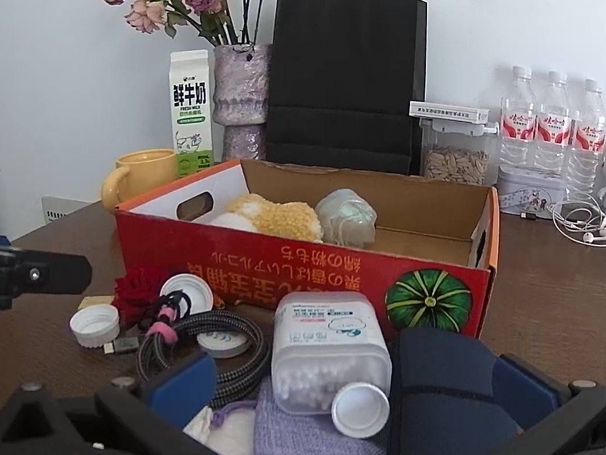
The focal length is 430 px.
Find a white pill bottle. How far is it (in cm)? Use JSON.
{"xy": [327, 344], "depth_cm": 21.8}
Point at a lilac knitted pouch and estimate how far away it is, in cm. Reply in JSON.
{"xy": [289, 443], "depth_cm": 19.3}
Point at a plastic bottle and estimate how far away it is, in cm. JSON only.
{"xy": [587, 146], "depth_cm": 60.1}
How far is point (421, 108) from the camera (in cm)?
55.3
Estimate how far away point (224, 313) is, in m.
0.290
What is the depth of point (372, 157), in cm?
66.0
